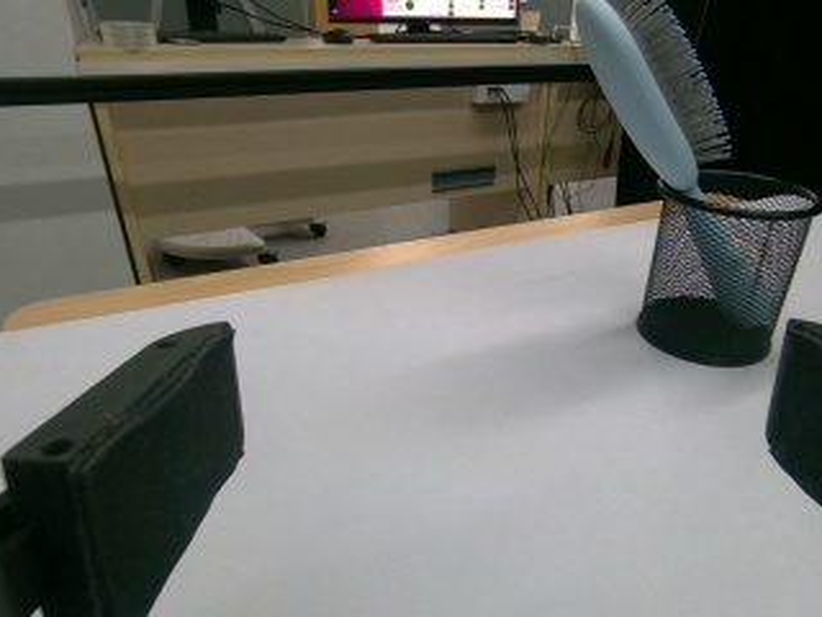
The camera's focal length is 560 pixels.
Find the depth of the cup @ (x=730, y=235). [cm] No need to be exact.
30 centimetres
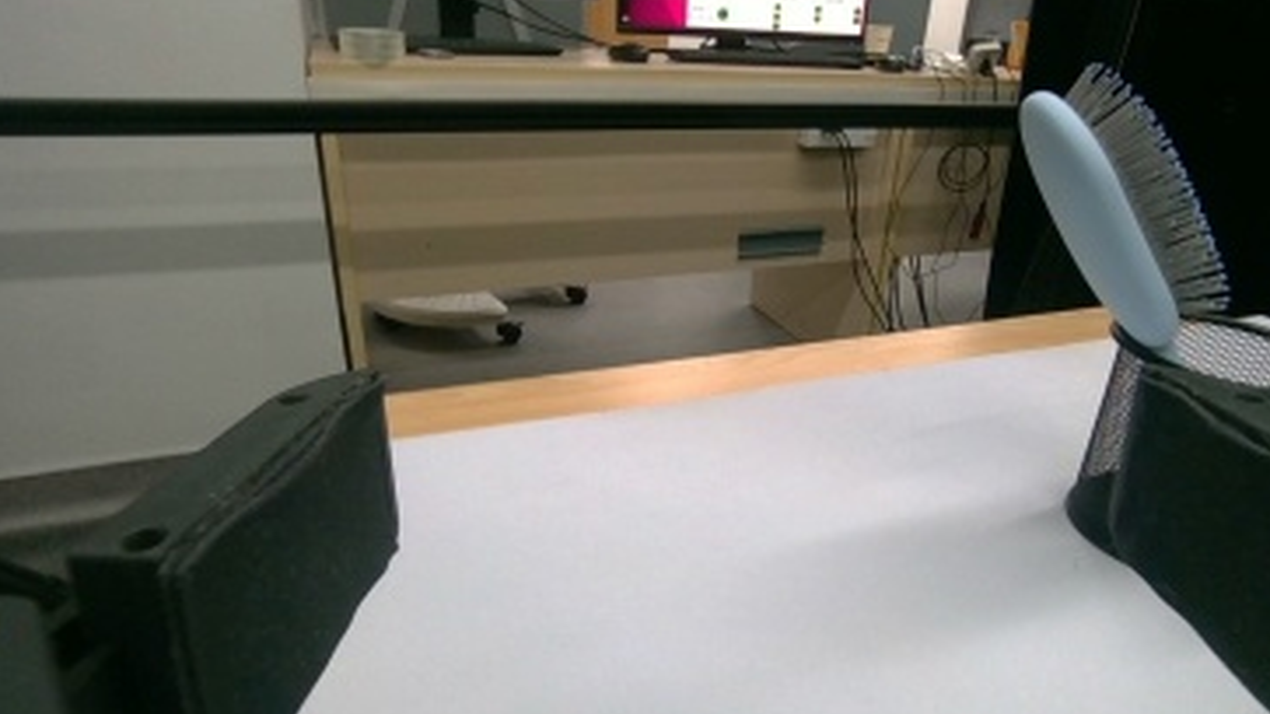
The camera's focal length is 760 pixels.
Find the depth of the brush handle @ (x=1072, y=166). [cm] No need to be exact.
28 centimetres
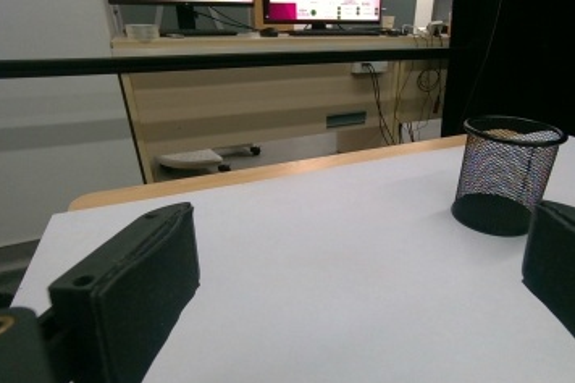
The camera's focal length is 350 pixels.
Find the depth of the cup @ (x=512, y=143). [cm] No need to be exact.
30 centimetres
